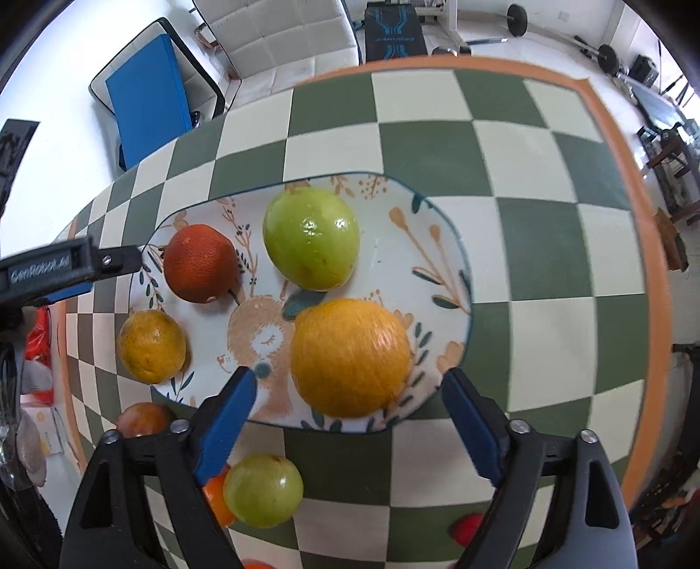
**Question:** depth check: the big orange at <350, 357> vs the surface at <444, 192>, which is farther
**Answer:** surface at <444, 192>

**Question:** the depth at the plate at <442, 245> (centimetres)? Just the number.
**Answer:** 14.7

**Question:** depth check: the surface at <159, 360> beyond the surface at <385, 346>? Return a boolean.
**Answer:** true

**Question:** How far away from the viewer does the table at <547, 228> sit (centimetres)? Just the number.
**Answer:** 15.4

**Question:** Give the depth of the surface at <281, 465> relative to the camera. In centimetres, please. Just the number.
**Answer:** 15.2

